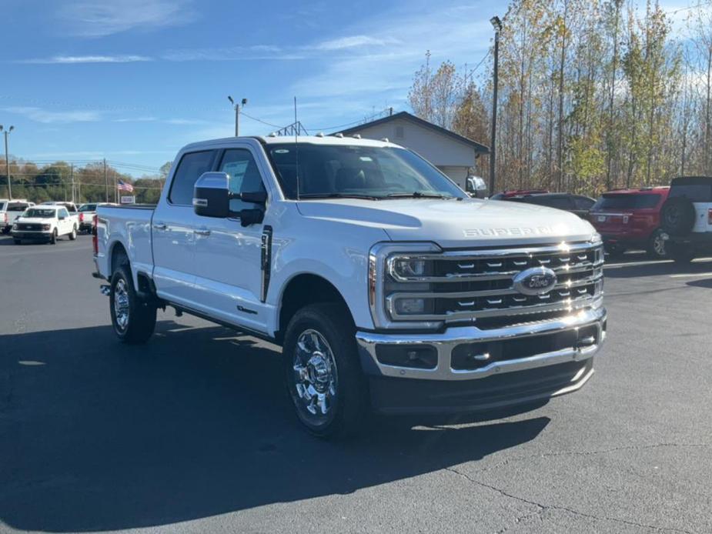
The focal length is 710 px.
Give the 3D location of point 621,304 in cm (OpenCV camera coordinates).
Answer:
(397, 56, 1061)

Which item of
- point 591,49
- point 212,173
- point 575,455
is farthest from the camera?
point 591,49

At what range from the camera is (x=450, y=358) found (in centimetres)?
424

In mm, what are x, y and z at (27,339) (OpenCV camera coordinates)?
(-3990, 883, 8625)

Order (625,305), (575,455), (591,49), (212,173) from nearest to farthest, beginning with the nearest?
(575,455) → (212,173) → (625,305) → (591,49)

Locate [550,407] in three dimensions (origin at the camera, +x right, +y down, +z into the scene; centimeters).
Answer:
(152, 110, 556)

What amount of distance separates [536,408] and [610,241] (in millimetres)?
12677

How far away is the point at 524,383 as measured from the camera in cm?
456

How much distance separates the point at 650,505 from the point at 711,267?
13.5 meters

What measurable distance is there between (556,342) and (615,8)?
32.2 metres

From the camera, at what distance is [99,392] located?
622 cm

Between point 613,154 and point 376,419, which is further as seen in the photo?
point 613,154

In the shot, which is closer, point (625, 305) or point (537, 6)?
point (625, 305)

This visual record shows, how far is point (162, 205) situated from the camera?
7.31 m

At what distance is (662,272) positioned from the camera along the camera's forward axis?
14688 millimetres

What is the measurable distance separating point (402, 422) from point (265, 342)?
3302 mm

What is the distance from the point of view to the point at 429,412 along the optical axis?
14.4 feet

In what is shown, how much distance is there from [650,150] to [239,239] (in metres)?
31.8

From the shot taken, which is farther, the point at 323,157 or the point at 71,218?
the point at 71,218

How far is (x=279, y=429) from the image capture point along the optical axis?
17.0 feet

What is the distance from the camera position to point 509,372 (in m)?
4.43

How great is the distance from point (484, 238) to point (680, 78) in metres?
33.7

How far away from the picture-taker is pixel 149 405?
19.1ft
